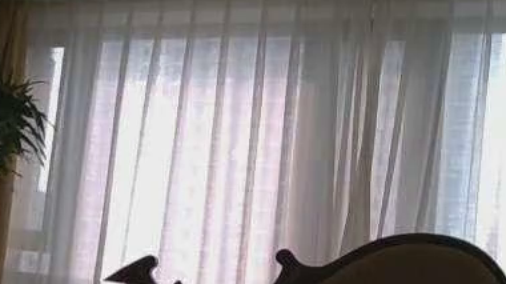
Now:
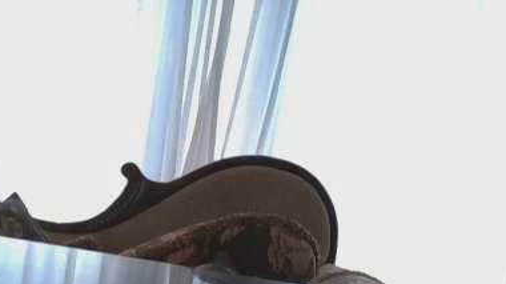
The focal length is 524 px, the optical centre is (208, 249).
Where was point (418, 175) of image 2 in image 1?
out of view
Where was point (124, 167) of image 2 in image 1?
[278, 254]
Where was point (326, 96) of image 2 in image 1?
[487, 172]
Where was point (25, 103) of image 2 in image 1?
[188, 207]
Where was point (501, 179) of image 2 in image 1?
out of view
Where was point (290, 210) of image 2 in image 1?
out of view
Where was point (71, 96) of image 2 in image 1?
[228, 198]
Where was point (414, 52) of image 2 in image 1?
out of view
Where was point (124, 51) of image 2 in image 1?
[275, 152]
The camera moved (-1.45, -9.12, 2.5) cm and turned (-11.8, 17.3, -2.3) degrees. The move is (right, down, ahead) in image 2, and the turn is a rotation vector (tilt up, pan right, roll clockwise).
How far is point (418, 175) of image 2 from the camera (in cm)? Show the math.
Same point in image 1: out of view, so can't triangulate
Depth ≈ 253.2 cm
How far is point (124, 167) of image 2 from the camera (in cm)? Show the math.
Same point in image 1: (278, 254)
Lens distortion: small
Without the rotation = (278, 254) rotated by (11.8, -17.3, 2.3) degrees = (120, 143)
Shift in y = 143 − 167 = -24 px
Pixels from centre = 143 − 249 = -106 px
Depth = (focal length × move down − pixels from centre × move ahead) / shift = (524 × (-9.12) − (-106) × 2.5) / (-24) = (-4778.88 − (-265)) / (-24) = -4513.88 / (-24) = 188.1 cm
